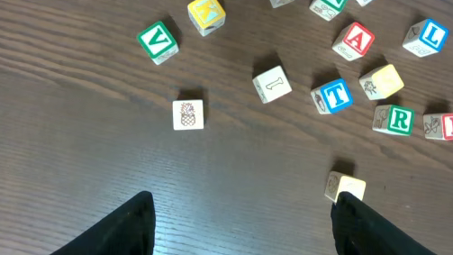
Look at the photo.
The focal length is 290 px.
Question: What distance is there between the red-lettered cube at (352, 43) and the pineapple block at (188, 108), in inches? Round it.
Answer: 8in.

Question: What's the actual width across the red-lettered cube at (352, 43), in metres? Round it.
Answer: 0.04m.

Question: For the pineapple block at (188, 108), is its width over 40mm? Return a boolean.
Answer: False

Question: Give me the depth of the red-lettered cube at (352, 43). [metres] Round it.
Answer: 0.32m.

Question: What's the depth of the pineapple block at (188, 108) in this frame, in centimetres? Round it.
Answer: 30cm.

